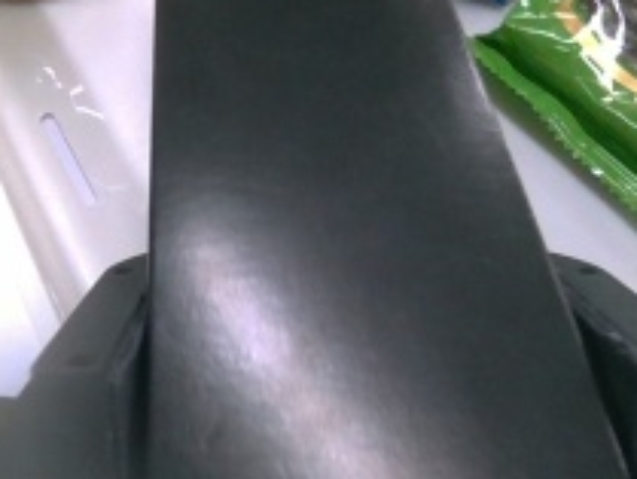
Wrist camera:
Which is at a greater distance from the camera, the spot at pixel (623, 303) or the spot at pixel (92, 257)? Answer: spot at pixel (92, 257)
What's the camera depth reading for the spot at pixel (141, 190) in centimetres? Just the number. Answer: 17.1
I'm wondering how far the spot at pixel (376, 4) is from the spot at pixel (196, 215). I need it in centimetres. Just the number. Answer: 5.1
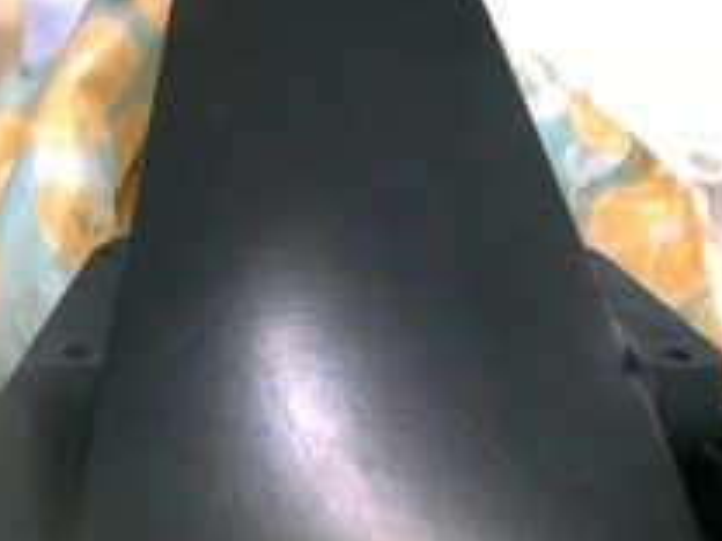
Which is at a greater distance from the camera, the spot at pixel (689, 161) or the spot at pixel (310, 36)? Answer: spot at pixel (689, 161)
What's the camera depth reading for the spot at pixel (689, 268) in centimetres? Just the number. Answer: 23.5
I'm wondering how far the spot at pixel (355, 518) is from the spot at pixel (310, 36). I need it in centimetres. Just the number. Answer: 6.4
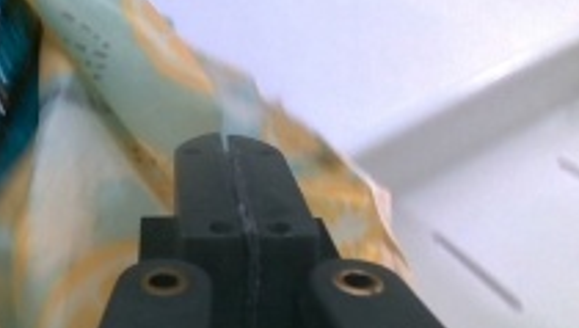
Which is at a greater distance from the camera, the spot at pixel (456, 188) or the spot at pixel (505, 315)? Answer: spot at pixel (456, 188)
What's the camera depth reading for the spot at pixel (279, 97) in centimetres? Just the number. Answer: 28.2
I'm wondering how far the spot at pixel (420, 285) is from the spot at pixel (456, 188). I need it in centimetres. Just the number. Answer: 4.7
